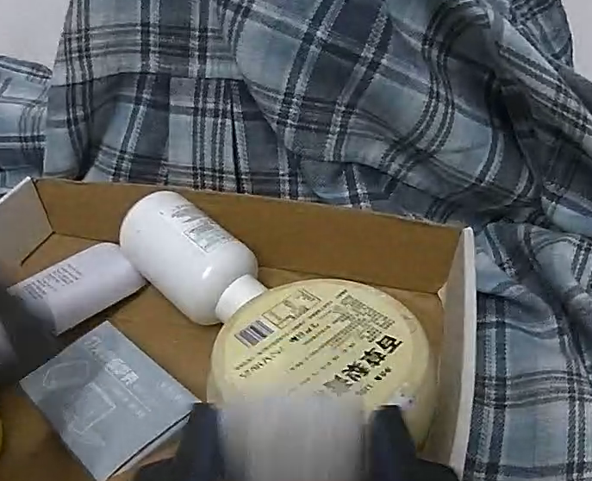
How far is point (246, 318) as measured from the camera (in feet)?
0.554

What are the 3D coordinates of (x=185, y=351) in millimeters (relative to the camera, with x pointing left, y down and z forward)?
(47, 47, 219)

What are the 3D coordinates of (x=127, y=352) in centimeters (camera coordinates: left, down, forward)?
(6.6, 4.3, 19.5)

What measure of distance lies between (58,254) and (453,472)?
0.255m

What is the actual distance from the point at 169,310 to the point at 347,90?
5.05 inches

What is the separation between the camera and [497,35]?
0.625 ft

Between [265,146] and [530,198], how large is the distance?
134 millimetres

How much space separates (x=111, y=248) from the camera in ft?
0.834

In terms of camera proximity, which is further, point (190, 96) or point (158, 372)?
point (190, 96)

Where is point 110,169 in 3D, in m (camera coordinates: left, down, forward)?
(0.102, -0.041, 0.281)

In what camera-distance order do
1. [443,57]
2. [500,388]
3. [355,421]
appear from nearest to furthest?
[355,421]
[500,388]
[443,57]

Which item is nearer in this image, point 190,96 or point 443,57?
point 443,57

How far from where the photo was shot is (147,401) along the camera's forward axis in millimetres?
175

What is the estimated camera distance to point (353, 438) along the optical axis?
103mm

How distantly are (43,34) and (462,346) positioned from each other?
47.4 cm

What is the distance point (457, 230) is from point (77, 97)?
200 millimetres

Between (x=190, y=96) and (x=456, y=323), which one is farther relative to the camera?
(x=190, y=96)

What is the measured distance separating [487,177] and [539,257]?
0.152 feet

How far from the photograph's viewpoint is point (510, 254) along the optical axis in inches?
9.54

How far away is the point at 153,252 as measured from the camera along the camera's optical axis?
223 millimetres

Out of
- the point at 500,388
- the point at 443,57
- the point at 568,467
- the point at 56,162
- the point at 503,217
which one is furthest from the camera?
the point at 56,162

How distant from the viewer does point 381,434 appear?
10.3 centimetres

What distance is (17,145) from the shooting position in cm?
31.6
